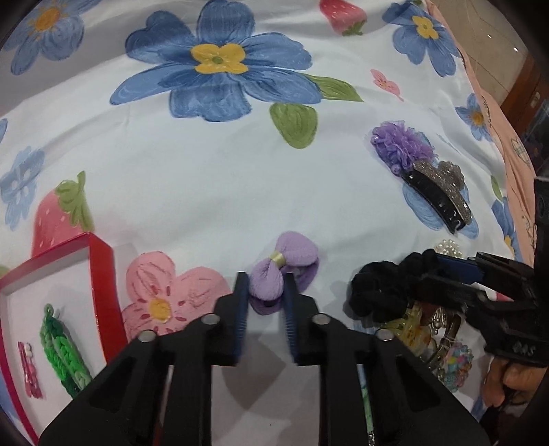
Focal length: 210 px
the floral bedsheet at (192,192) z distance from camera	0.144m
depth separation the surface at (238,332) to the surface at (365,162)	0.108m
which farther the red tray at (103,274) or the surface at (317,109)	The surface at (317,109)
